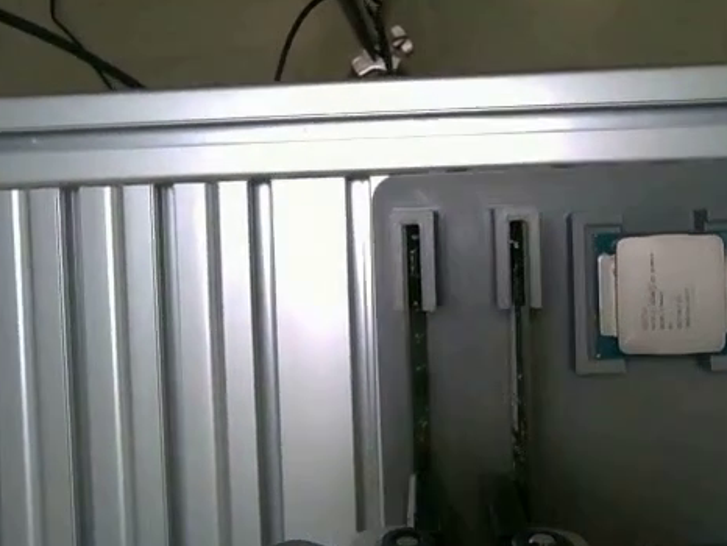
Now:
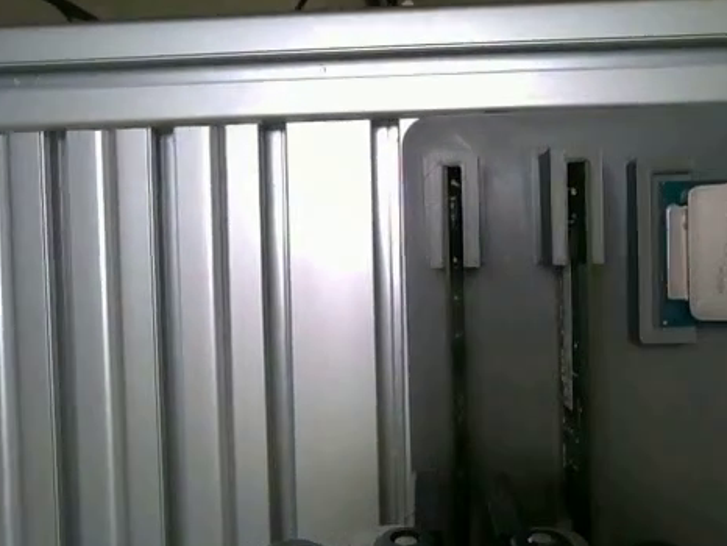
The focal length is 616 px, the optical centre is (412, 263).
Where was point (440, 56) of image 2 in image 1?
[405, 121]
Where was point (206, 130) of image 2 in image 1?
[202, 186]
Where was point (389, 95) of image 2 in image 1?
[360, 156]
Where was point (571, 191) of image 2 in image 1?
[514, 245]
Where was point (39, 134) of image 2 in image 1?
[55, 190]
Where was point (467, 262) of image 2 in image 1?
[424, 307]
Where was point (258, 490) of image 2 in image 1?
[249, 502]
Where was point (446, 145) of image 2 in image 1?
[411, 201]
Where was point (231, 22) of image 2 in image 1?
[222, 92]
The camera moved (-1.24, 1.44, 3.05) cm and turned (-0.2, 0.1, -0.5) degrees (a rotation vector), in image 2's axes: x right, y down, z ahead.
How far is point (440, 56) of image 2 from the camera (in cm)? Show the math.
Match in image 1: (405, 121)
Lens distortion: small
With the camera's turn undone = (405, 121) rotated by (0.2, -0.1, 0.5) degrees = (405, 119)
Shift in y = 119 − 56 = 63 px
Pixels from centre = 119 − 263 = -144 px
Depth = (focal length × move down − pixels from centre × move ahead) ÷ shift = (616 × 1.44 − (-144) × 3.05) ÷ 63 = (887.04 − (-439.2)) ÷ 63 = 1326.24 ÷ 63 = 21.1 cm
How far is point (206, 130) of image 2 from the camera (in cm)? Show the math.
Match in image 1: (202, 186)
Lens distortion: small
With the camera's turn undone = (202, 186) rotated by (0.2, -0.1, 0.5) degrees = (201, 182)
Shift in y = 182 − 130 = 52 px
Pixels from centre = 182 − 263 = -81 px
Depth = (focal length × move down − pixels from centre × move ahead) ÷ shift = (616 × 1.44 − (-81) × 3.05) ÷ 52 = (887.04 − (-247.05)) ÷ 52 = 1134.09 ÷ 52 = 21.8 cm
